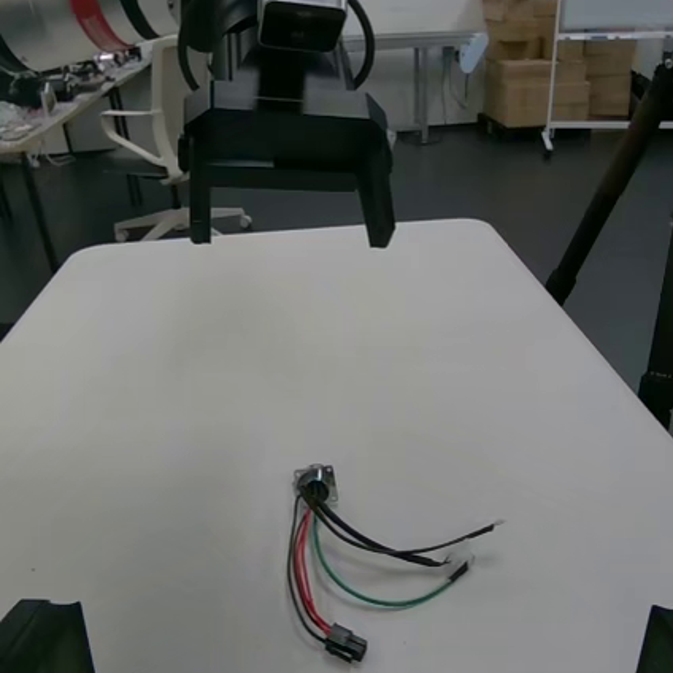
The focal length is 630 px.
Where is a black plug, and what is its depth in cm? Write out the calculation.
Pixel: (340, 642)
Endpoints: (327, 635), (364, 653)
Size in the image = √((364 − 327)² + (653 − 635)²) = 41 px
Real size ≈ 2.6 cm
Depth = focal length × real size ÷ size in the image = 630 × 2.6 ÷ 41 = 40.0 cm
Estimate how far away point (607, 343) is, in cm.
241.4
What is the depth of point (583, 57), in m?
4.77
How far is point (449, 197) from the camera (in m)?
3.93
